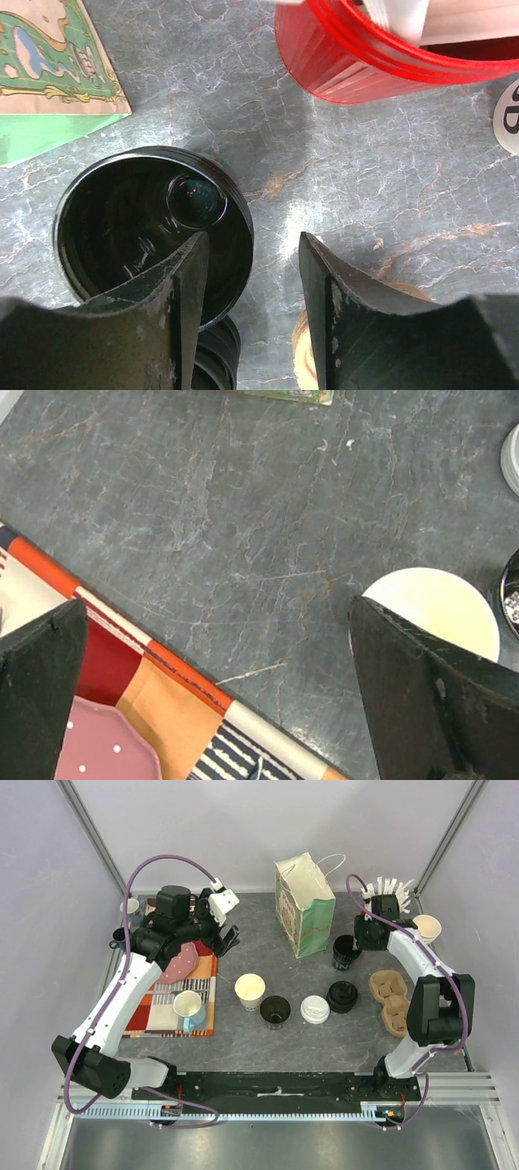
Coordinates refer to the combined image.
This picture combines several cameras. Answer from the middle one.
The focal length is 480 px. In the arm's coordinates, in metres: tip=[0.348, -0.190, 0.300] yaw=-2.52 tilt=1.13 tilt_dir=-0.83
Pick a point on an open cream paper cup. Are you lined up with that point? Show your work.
Open cream paper cup: at (431, 606)
Where the gripper would land, going straight down: (308, 641)
Gap right in the image ≈ 0.090 m
Gap up in the image ≈ 0.017 m
Image right, in the arm's axes = (cos(yaw), sin(yaw)) = (cos(-2.52), sin(-2.52)) = (-0.813, -0.582)
Image up, in the arm's axes = (-sin(yaw), cos(yaw)) = (0.582, -0.813)
Move = gap right × image right + gap up × image up = 0.090 × (-0.813, -0.582) + 0.017 × (0.582, -0.813) = (-0.063, -0.066) m
New position = tip + move = (0.348, -0.190) + (-0.063, -0.066) = (0.285, -0.256) m
Distance to move = √((-0.063)² + (-0.066)²) = 0.091 m
Lined up (within 0.02 m)? 0.091 ≥ 0.02, so no
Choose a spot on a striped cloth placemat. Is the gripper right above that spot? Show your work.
Striped cloth placemat: at (9, 577)
Where the gripper would land, going straight down: (308, 641)
Gap right in the image ≈ -0.303 m
Gap up in the image ≈ 0.071 m
Image right, in the arm's axes = (cos(yaw), sin(yaw)) = (cos(-2.52), sin(-2.52)) = (-0.813, -0.582)
Image up, in the arm's axes = (-sin(yaw), cos(yaw)) = (0.582, -0.813)
Move = gap right × image right + gap up × image up = -0.303 × (-0.813, -0.582) + 0.071 × (0.582, -0.813) = (0.288, 0.119) m
New position = tip + move = (0.348, -0.190) + (0.288, 0.119) = (0.636, -0.071) m
Distance to move = √(0.288² + 0.119²) = 0.312 m
Lined up (within 0.02 m)? 0.312 ≥ 0.02, so no
